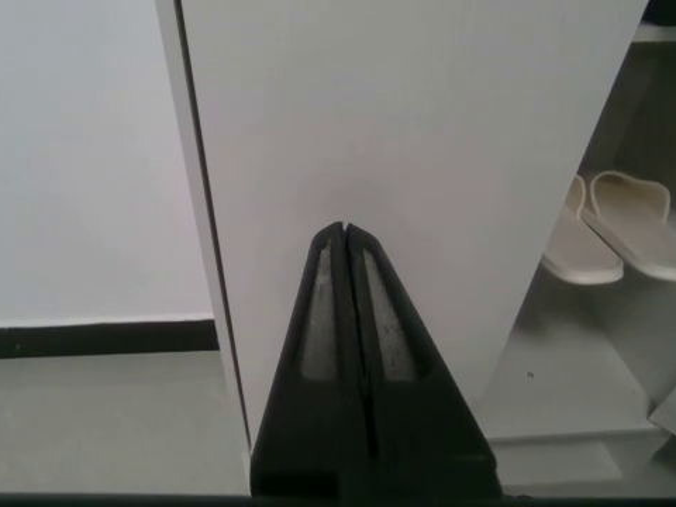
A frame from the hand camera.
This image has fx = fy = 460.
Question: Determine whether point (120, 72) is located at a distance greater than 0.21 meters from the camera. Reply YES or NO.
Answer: YES

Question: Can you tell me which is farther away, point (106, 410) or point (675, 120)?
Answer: point (106, 410)

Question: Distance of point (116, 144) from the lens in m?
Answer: 0.492 meters

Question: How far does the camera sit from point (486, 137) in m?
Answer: 0.253 meters

